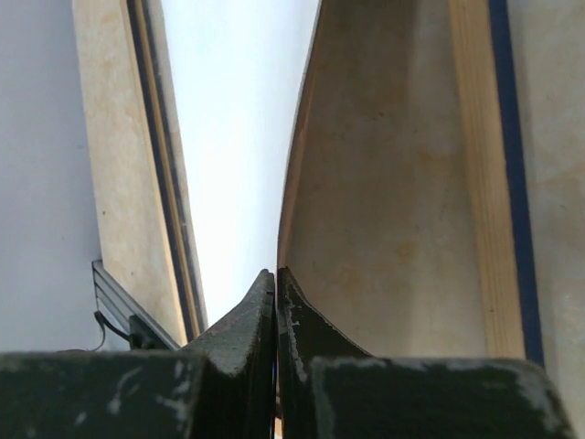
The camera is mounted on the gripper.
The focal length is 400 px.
**Question:** Give me the difference in range between the spot at 142,152 and the spot at 487,55, the first being farther.
A: 17.6in
B: 12.5in
**Answer:** B

**Question:** How far off is the spot at 468,72 from whoever took this picture?
A: 9.3in
B: 14.6in
C: 5.9in
D: 3.7in
**Answer:** C

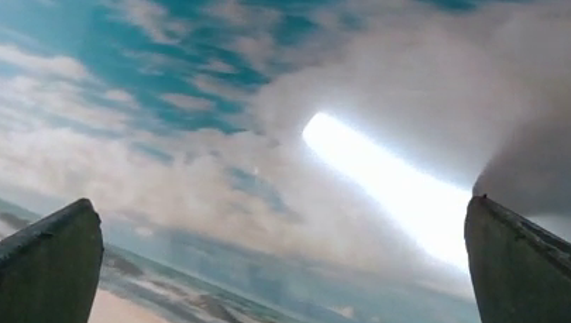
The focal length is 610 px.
**Question:** How far off is the spot at 296,68 from whoever took this picture?
A: 5.9in
B: 4.2in
C: 2.9in
**Answer:** A

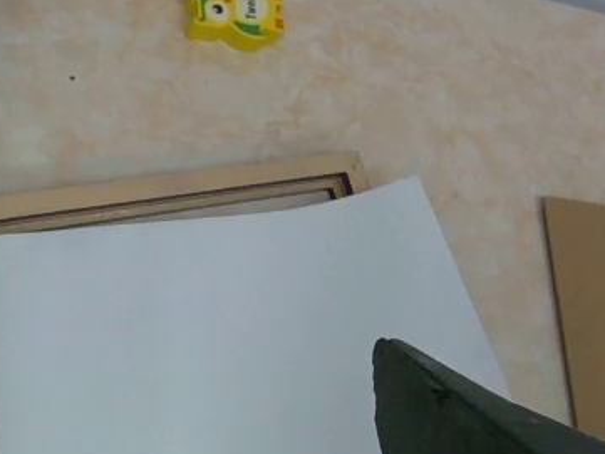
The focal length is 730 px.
**Question:** How far off is the spot at 12,106 from whoever took this picture?
A: 17.2in
B: 31.9in
C: 9.3in
**Answer:** A

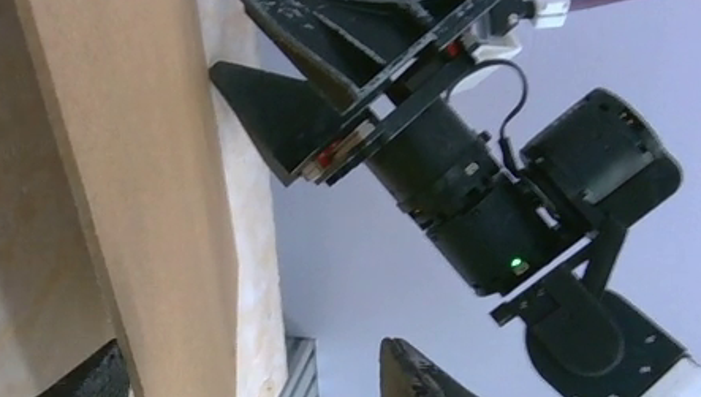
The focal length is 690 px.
**Question:** How far off is the spot at 587,339 from whoever took this picture?
A: 14.2in
B: 3.7in
C: 7.2in
**Answer:** A

